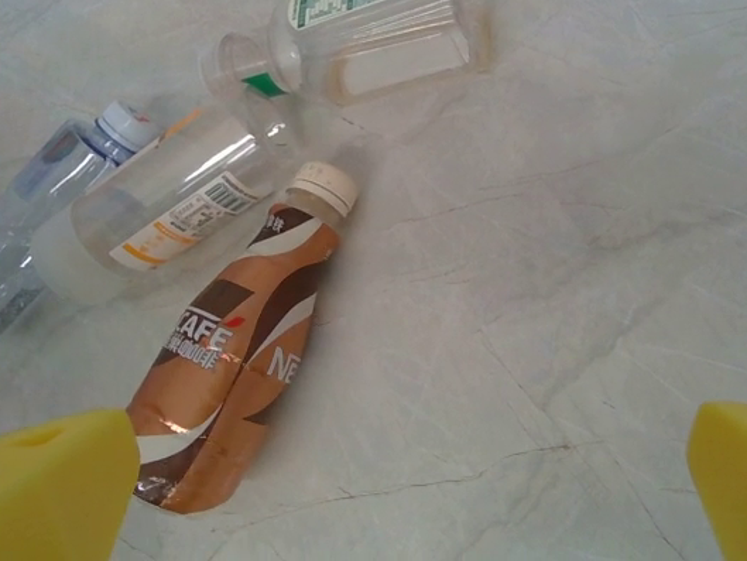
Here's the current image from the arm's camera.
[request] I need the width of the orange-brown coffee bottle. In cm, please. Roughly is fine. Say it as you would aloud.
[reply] six centimetres
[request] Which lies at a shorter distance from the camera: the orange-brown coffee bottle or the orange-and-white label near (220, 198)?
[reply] the orange-brown coffee bottle
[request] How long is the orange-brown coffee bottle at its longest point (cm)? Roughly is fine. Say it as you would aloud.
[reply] seventeen centimetres
